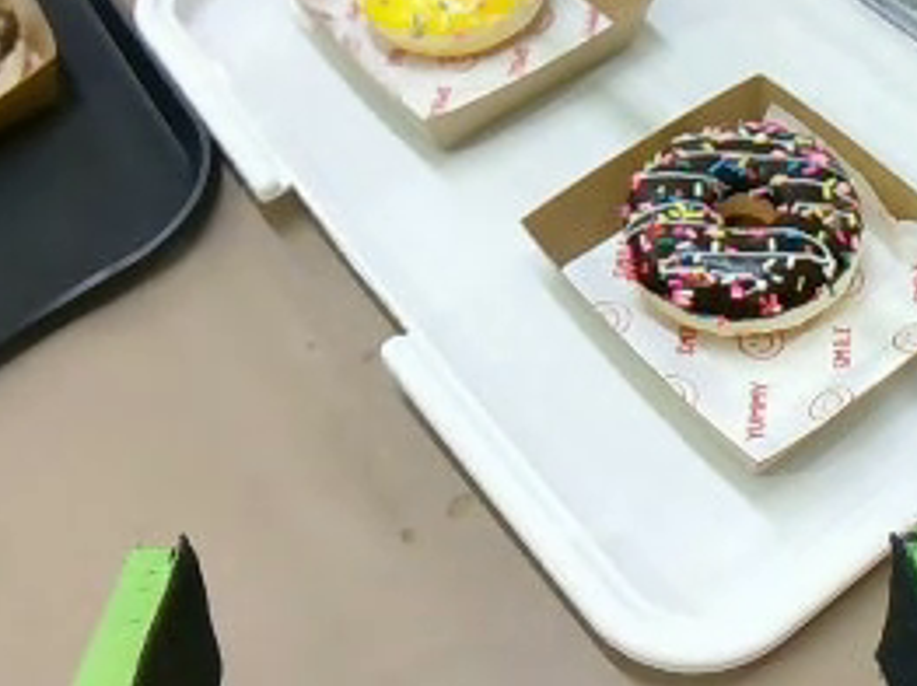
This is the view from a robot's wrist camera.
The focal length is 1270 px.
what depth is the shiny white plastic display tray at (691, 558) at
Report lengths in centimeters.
It's roughly 42 centimeters from the lens.
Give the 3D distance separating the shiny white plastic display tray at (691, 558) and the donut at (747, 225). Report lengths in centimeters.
approx 13 centimeters
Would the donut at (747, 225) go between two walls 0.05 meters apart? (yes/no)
no
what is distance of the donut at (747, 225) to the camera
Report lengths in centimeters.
I'd estimate 48 centimeters.
